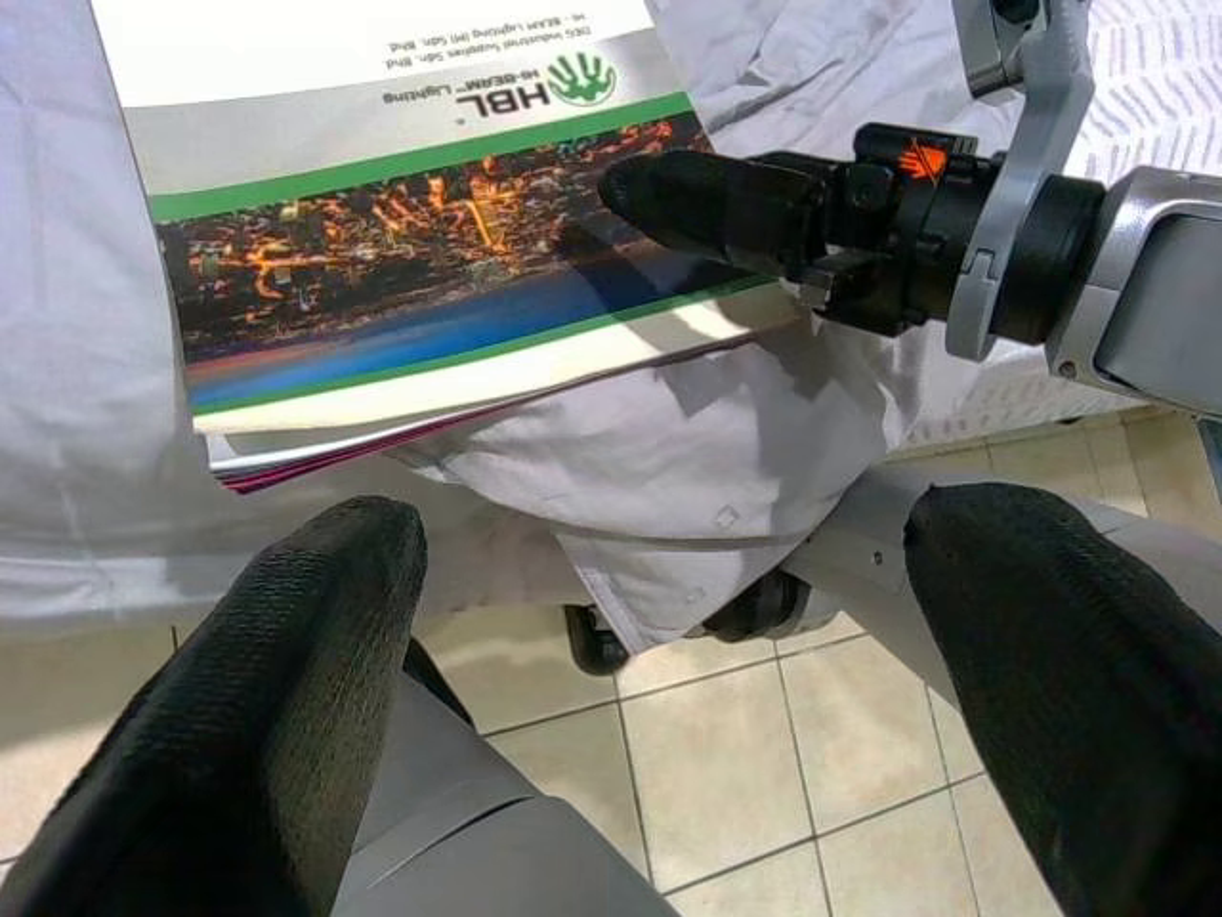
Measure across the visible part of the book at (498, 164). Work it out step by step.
True size ≈ 20.1 cm
Opposite edges: (161, 247), (695, 116)
Apparent size = sqrt((695 - 161)^2 + (247 - 116)^2) = 550 px
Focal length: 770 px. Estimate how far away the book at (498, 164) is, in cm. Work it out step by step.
Depth = focal length * true size / apparent size = 770 * 20.1 / 550 = 28.1 cm
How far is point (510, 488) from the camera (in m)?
0.283
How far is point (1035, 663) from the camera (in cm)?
7.4
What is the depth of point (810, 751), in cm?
85.0
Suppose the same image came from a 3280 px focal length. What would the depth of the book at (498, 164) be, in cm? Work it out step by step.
Depth = focal length * true size / apparent size = 3280 * 20.1 / 550 = 119.9 cm
